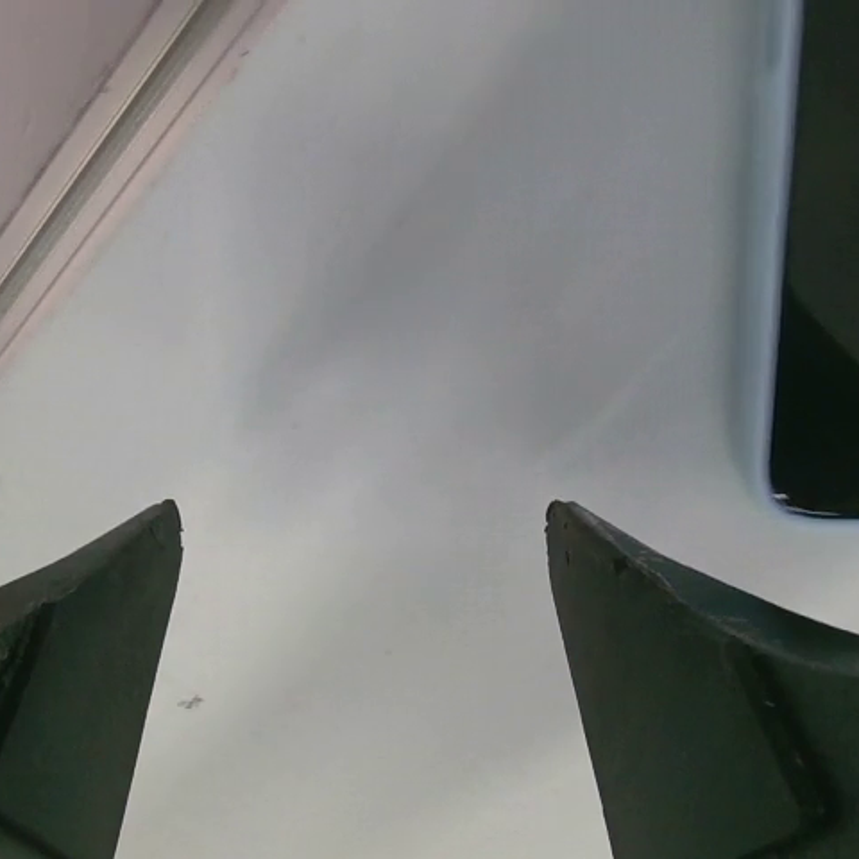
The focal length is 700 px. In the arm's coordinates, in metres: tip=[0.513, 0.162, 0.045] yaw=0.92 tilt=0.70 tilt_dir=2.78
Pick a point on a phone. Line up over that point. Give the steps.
Phone: pixel (838, 317)
Spot straight below the gripper: (384, 486)
Gap right in the image ≈ 0.093 m
Gap up in the image ≈ 0.042 m
Image right, in the arm's axes = (cos(yaw), sin(yaw)) = (cos(0.92), sin(0.92)) = (0.606, 0.796)
Image up, in the arm's axes = (-sin(yaw), cos(yaw)) = (-0.796, 0.606)
Move = gap right × image right + gap up × image up = 0.093 × (0.606, 0.796) + 0.042 × (-0.796, 0.606) = (0.023, 0.099) m
New position = tip + move = (0.513, 0.162) + (0.023, 0.099) = (0.536, 0.261) m
Distance to move = √(0.023² + 0.099²) = 0.102 m
Lined up already (within 0.02 m)? 0.102 ≥ 0.02, so no
